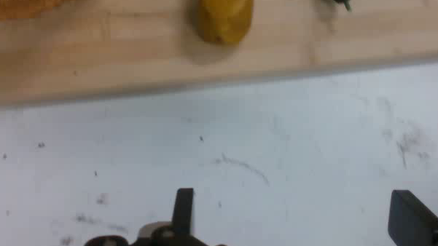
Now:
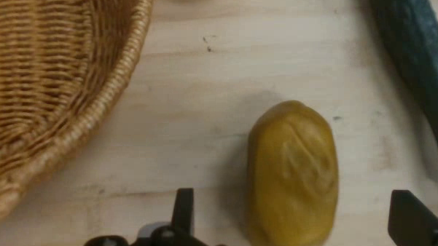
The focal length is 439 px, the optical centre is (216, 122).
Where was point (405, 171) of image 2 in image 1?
out of view
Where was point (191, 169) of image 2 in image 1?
out of view
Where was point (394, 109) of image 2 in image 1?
out of view
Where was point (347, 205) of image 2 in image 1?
[269, 19]
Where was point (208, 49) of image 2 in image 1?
out of view
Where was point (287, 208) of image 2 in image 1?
out of view
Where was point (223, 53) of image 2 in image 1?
out of view
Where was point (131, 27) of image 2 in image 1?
out of view
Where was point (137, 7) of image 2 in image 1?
out of view
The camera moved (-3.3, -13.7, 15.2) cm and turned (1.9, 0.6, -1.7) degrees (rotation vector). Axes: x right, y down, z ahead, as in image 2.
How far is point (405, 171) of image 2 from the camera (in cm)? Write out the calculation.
In image 1: out of view, so can't triangulate
Estimated depth ≈ 28.6 cm
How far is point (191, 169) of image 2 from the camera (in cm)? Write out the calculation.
In image 1: out of view, so can't triangulate
Estimated depth ≈ 28.1 cm
